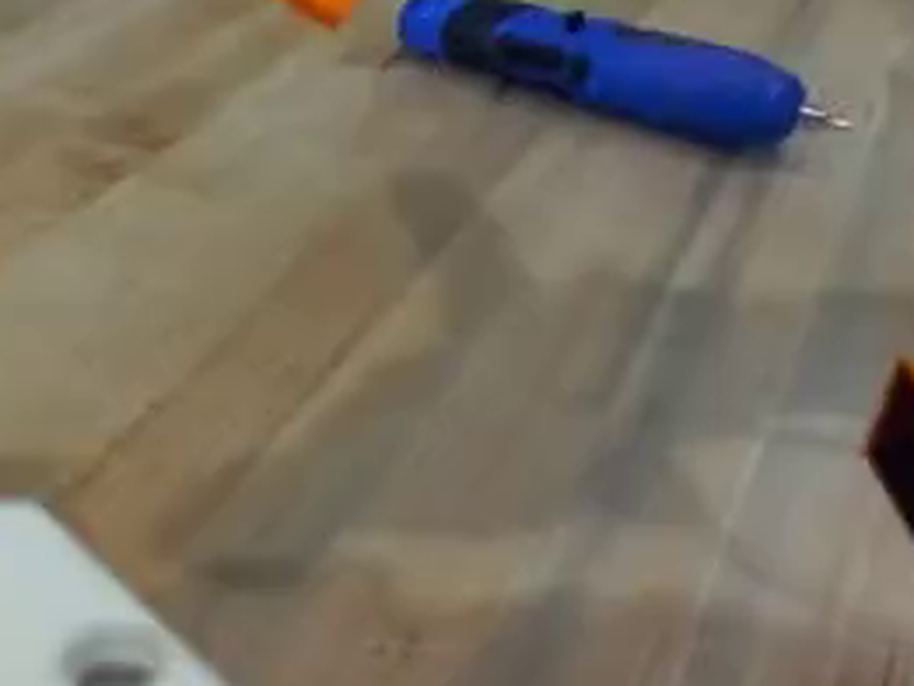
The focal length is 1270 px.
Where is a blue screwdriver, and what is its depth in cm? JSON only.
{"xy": [695, 89], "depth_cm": 61.5}
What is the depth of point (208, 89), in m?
0.632
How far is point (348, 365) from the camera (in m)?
0.466
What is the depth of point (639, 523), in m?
0.415
